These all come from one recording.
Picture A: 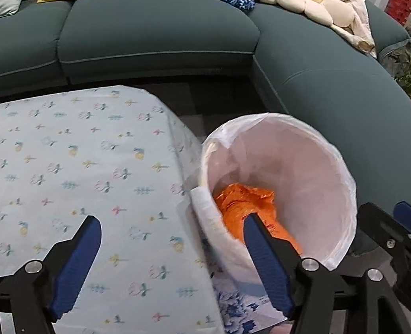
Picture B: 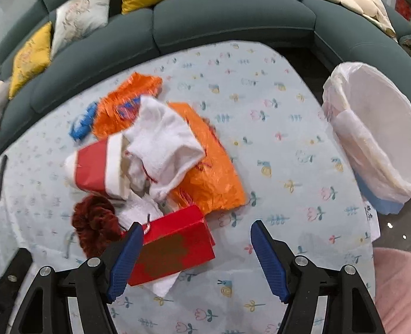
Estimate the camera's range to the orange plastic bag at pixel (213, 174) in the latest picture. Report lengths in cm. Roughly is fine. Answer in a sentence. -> As far as I can tell, the orange plastic bag at pixel (213, 174) in the latest picture is 17 centimetres from the camera.
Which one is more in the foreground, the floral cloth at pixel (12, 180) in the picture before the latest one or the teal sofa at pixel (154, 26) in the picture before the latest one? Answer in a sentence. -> Between the teal sofa at pixel (154, 26) in the picture before the latest one and the floral cloth at pixel (12, 180) in the picture before the latest one, the nearer to the camera turns out to be the floral cloth.
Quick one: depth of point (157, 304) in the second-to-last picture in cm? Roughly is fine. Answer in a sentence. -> The z-distance from the camera to point (157, 304) in the second-to-last picture is 23 centimetres.
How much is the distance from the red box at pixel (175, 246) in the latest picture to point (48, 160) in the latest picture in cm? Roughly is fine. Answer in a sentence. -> The distance from the red box at pixel (175, 246) in the latest picture to point (48, 160) in the latest picture is 32 centimetres.
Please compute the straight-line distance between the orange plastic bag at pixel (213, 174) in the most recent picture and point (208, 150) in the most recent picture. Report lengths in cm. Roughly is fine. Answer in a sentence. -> The distance from the orange plastic bag at pixel (213, 174) in the most recent picture to point (208, 150) in the most recent picture is 3 centimetres.
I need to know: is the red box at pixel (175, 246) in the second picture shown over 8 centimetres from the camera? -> Yes.
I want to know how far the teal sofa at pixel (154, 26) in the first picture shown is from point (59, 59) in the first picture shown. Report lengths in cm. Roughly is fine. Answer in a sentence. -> A straight line from the teal sofa at pixel (154, 26) in the first picture shown to point (59, 59) in the first picture shown would be 32 centimetres long.
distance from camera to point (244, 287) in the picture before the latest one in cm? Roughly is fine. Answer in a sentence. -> From where the picture was taken, point (244, 287) in the picture before the latest one is about 27 centimetres away.
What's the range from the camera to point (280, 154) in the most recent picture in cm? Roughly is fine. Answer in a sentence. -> In camera coordinates, point (280, 154) in the most recent picture has a depth of 20 centimetres.
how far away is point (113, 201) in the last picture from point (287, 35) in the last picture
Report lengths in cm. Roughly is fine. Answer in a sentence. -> Measured in 3D, the distance from point (287, 35) in the last picture to point (113, 201) in the last picture is 85 centimetres.
